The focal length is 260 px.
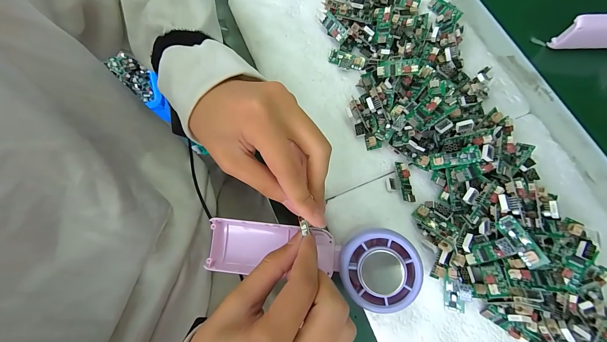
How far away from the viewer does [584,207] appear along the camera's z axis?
24.8 centimetres

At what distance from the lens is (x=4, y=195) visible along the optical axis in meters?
0.163

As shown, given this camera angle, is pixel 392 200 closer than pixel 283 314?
No

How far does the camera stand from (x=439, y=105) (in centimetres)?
23.7

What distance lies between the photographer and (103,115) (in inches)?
9.71

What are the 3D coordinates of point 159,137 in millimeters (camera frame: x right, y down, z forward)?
(-172, -40, 311)

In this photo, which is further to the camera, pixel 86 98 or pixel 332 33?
pixel 332 33

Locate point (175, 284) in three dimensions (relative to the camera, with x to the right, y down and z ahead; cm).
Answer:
(-14.2, 12.7, 29.2)

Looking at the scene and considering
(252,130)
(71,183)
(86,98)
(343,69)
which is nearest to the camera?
(252,130)

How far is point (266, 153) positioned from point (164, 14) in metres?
0.162

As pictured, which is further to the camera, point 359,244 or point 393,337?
point 393,337

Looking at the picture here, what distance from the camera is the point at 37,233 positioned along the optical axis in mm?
181

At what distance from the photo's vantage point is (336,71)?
284 mm

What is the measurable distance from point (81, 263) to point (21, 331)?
5.1 cm

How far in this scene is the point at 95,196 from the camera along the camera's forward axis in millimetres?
215

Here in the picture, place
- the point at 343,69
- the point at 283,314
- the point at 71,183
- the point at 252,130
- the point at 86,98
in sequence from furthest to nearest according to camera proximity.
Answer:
the point at 343,69 > the point at 86,98 > the point at 71,183 > the point at 252,130 > the point at 283,314

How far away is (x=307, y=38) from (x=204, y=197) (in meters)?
0.232

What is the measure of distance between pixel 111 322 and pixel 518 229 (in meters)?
0.360

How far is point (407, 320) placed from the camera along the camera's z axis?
22.1 cm

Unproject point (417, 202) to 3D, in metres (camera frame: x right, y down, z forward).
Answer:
(0.107, 0.029, 0.245)

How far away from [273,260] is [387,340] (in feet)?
0.409

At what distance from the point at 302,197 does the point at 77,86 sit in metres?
0.206

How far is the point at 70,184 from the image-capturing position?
0.656 ft
